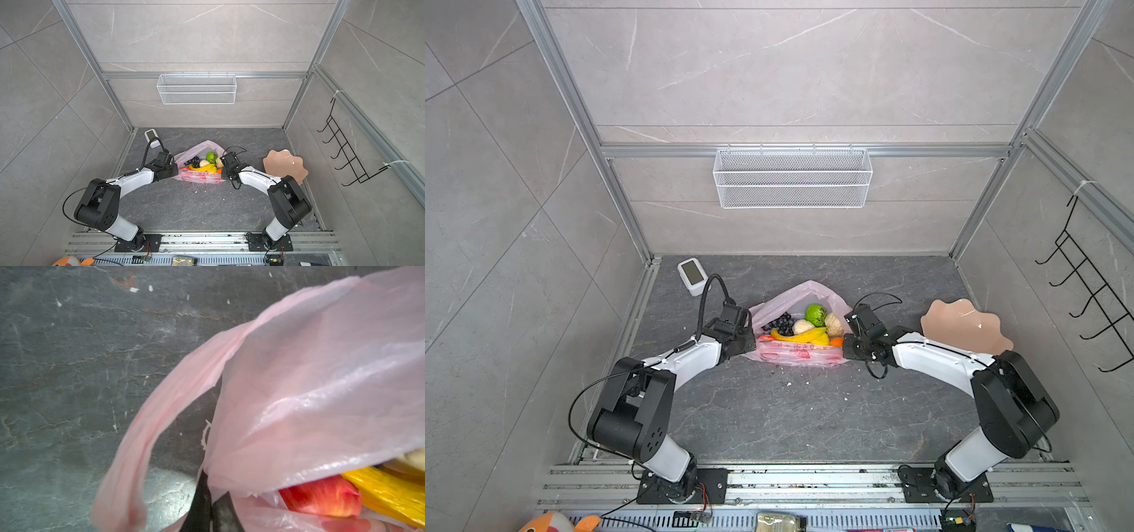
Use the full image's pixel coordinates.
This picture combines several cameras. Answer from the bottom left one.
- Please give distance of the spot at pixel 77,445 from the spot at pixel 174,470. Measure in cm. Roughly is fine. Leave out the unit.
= 8
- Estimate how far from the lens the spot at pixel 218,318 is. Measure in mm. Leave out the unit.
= 146
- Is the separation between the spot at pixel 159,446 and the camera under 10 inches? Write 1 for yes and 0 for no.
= 1
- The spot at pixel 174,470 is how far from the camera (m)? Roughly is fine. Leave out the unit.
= 0.13
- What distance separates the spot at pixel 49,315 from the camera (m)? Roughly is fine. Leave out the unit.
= 0.12
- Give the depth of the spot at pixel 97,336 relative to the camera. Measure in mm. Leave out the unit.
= 125
